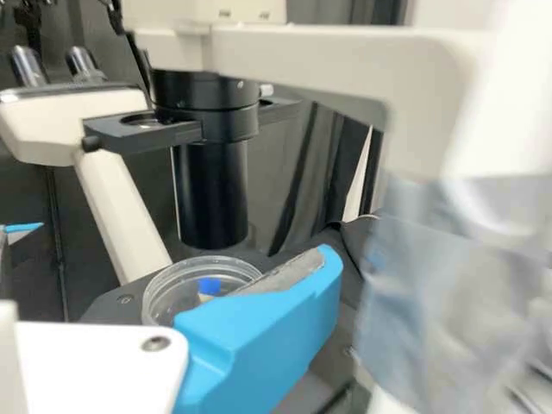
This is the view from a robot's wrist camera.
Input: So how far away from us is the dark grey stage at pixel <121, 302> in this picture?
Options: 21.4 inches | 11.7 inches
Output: 11.7 inches
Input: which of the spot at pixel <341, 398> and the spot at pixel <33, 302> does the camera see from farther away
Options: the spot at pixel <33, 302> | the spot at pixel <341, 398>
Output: the spot at pixel <33, 302>
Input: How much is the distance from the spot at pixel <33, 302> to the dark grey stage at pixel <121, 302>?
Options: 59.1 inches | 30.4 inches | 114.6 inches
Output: 30.4 inches
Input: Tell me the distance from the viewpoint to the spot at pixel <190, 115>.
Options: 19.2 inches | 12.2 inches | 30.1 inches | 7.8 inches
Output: 7.8 inches
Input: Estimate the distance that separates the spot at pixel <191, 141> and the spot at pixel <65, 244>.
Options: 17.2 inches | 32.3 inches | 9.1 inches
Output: 32.3 inches
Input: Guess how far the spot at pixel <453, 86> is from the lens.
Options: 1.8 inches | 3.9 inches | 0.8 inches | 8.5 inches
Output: 3.9 inches
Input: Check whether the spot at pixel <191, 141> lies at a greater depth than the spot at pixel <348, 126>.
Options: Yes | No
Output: No
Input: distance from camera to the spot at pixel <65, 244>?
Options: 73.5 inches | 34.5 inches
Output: 34.5 inches
